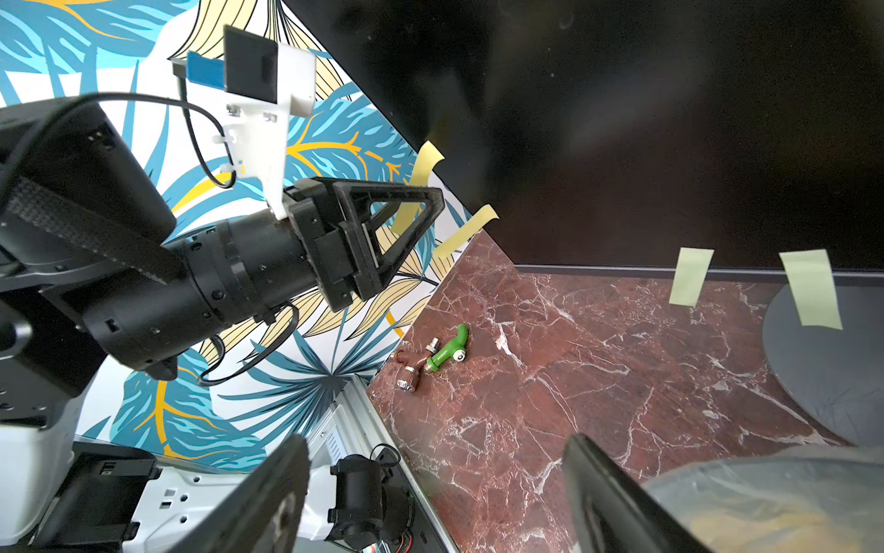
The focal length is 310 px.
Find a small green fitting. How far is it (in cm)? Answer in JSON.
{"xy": [456, 348], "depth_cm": 56.9}
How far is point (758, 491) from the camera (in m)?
0.120
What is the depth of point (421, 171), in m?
0.256
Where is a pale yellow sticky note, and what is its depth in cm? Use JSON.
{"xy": [802, 279], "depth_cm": 21.0}
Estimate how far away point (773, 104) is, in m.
0.137
